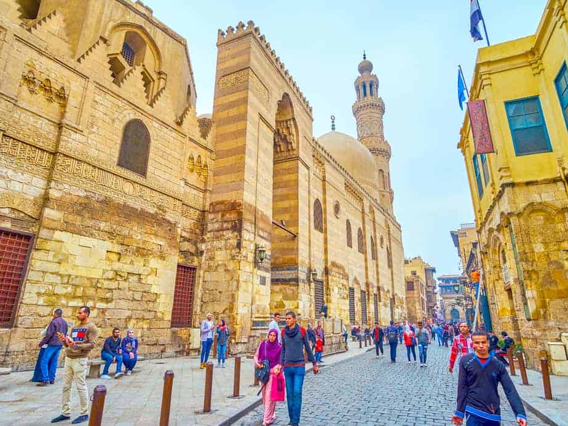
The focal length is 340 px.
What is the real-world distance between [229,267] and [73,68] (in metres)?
6.89

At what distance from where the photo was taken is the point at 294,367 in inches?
168

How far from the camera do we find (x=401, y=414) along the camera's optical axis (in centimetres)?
489

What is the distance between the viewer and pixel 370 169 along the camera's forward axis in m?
32.4

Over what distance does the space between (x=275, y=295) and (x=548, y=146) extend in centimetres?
1077

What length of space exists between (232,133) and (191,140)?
4.89ft

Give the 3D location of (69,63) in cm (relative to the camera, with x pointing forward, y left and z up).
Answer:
(860, 538, 375)

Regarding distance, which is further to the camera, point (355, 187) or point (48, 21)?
point (355, 187)

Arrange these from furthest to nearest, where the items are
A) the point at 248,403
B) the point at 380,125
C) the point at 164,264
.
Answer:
1. the point at 380,125
2. the point at 164,264
3. the point at 248,403

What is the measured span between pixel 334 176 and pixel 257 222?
32.6ft

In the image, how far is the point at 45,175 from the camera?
791 cm

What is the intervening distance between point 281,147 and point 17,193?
10.9 metres

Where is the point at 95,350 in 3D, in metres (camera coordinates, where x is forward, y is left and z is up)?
(8.26, 4.55, -3.33)

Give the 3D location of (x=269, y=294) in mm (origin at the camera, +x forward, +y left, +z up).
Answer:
(12379, 524, -3004)

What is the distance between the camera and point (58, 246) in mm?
7827

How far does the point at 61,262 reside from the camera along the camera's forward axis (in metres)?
7.82

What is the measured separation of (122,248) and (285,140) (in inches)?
373

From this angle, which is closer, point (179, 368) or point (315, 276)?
point (179, 368)

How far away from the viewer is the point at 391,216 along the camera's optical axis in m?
32.6

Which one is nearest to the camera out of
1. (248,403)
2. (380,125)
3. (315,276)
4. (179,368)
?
(248,403)

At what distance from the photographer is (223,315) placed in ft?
34.4

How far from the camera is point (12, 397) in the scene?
5.00 metres

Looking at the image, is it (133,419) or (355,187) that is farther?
(355,187)
